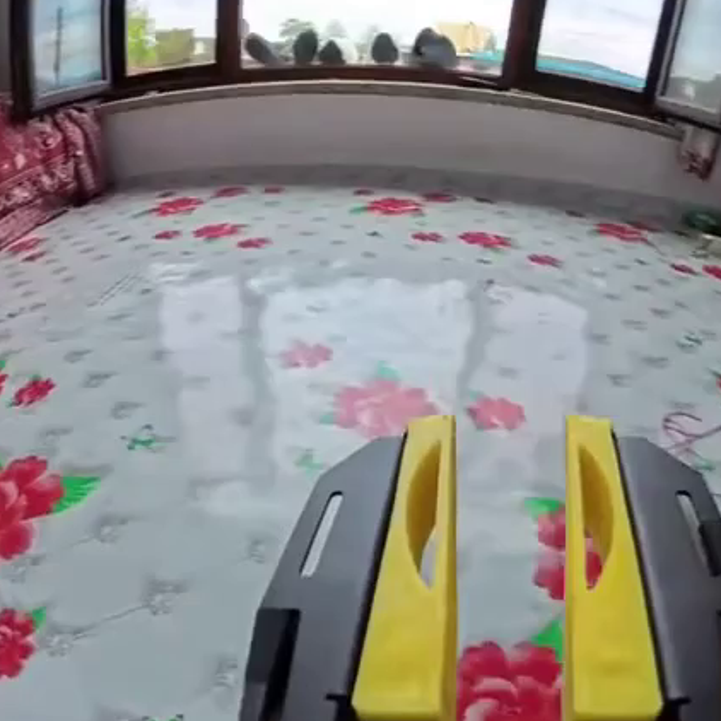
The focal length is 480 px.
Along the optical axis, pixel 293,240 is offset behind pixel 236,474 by 768 millimeters.
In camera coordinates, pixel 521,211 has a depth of 1712 millimeters.
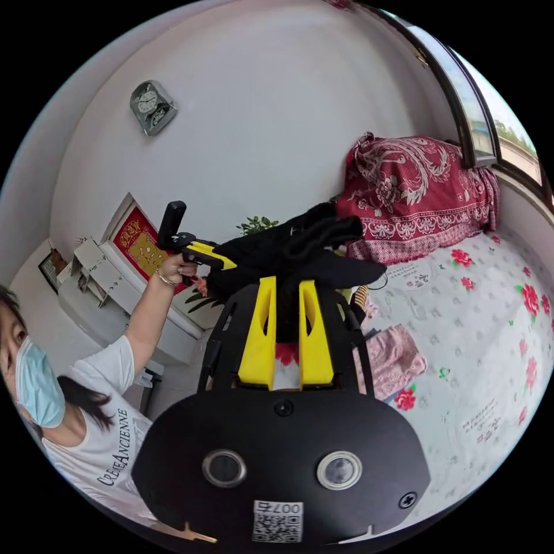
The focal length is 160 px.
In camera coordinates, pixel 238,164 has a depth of 988 millimeters.
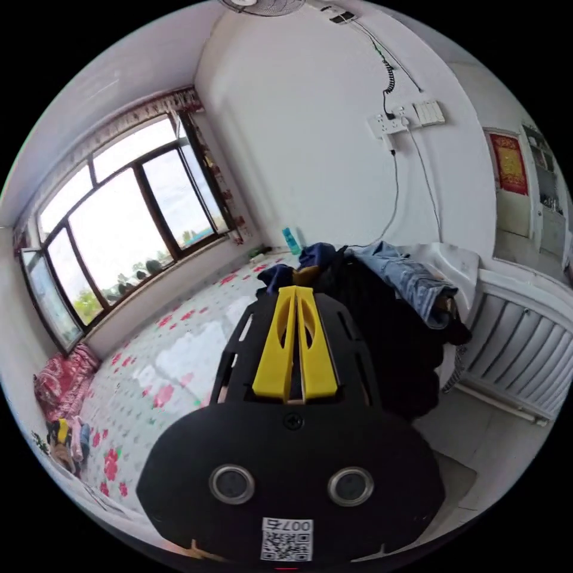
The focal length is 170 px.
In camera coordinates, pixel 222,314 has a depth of 1476 millimeters.
